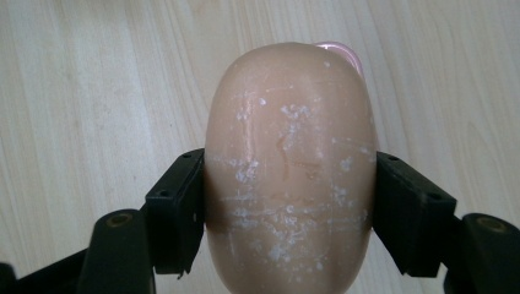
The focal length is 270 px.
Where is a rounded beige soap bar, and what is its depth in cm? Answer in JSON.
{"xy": [290, 165], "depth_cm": 7.0}
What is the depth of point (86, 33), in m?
0.198
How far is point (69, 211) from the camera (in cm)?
19.0
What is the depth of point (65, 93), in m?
0.195
